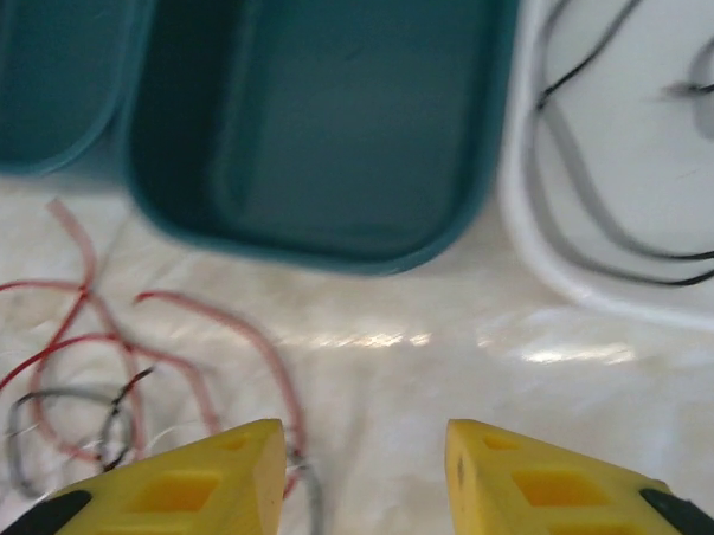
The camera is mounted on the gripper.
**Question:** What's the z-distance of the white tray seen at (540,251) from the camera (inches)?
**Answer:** Looks like 6.7 inches.

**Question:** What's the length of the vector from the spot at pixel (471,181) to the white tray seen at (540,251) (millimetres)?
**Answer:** Around 41 millimetres.

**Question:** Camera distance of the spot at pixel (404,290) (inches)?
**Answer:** Roughly 9.5 inches from the viewpoint.

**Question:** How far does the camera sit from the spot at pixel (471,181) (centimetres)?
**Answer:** About 18.9 centimetres from the camera.

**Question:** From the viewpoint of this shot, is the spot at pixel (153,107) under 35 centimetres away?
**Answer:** Yes.

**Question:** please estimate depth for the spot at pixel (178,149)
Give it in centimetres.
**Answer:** 23.6 centimetres, roughly.

